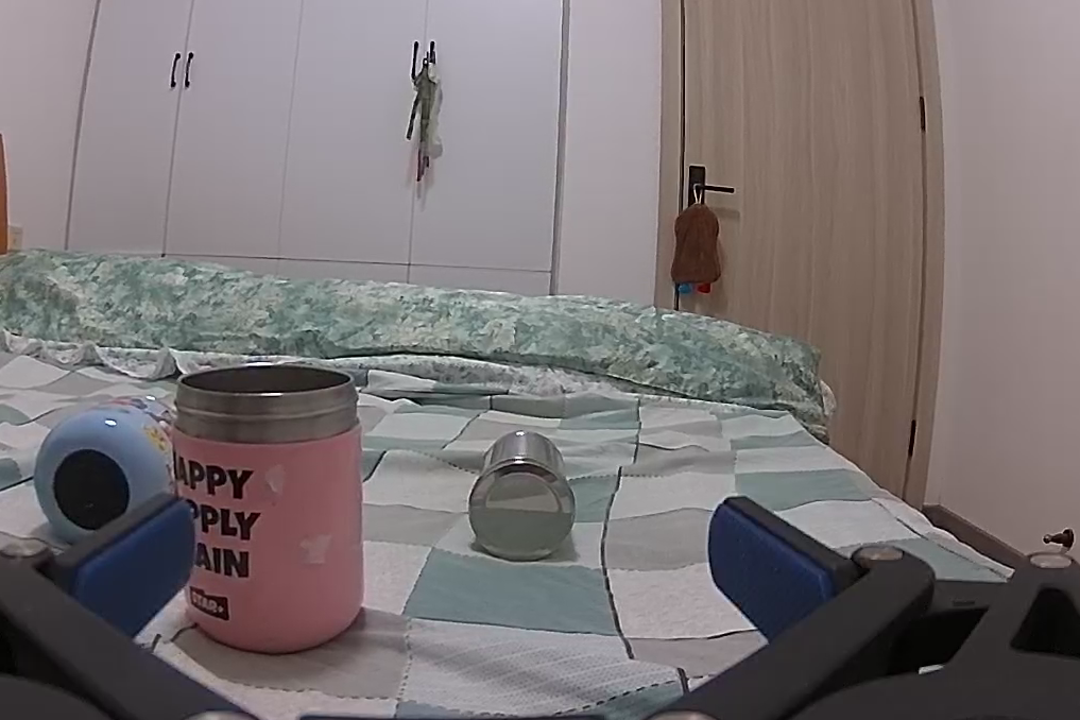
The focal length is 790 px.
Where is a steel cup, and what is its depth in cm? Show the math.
Position in the image: (520, 496)
Edge pixels: (469, 495), (575, 495)
Size in the image = 575 - 469 = 106 px
Physical size ~ 6.2 cm
Depth = focal length * physical size / size in the image = 790 * 6.2 / 106 = 46.2 cm
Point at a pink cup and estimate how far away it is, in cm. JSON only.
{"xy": [271, 510], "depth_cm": 28.7}
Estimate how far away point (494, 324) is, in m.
1.156
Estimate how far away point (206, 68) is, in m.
2.471
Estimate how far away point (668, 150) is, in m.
2.232
